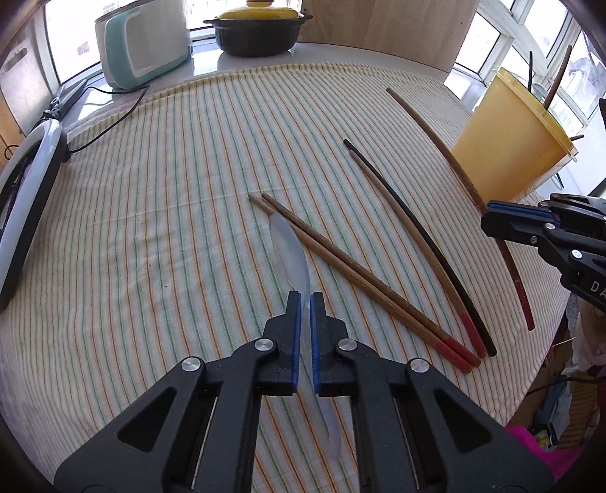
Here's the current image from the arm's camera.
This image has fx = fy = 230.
| closest to lens, the surface at column 391, row 422 or the surface at column 163, row 326 | surface at column 391, row 422 |
| the translucent plastic spoon at column 290, row 252 distance to camera (millimetres) | 153 |
| the surface at column 495, row 191 depth (from camera) (millimetres) | 180 |
| the surface at column 116, row 227 camera range (millimetres) | 140 |
